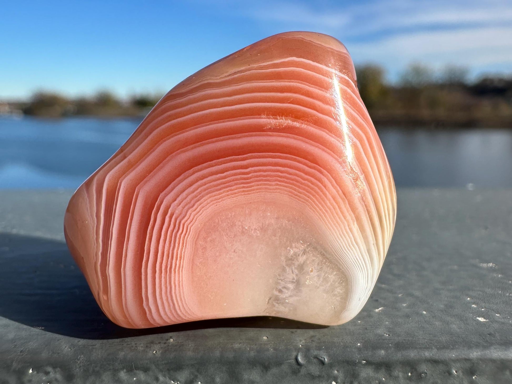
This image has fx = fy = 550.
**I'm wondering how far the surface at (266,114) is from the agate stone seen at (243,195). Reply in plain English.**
Roughly 1.2 cm.

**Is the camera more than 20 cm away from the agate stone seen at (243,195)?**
no

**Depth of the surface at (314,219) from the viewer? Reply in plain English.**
That's 8.0 cm.

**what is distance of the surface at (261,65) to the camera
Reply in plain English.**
Depth: 8.2 cm.

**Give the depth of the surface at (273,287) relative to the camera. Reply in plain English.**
I'd say 8.3 cm.

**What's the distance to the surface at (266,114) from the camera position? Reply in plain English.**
Maybe 8.0 cm.

